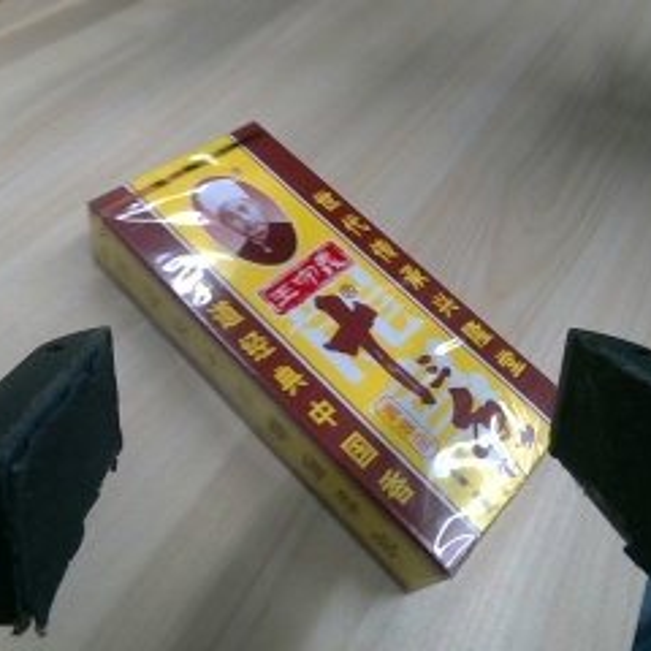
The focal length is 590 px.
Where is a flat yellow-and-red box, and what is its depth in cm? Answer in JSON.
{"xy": [321, 326], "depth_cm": 14.2}
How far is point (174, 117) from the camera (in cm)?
20.3
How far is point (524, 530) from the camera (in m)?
0.153
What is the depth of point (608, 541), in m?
0.156
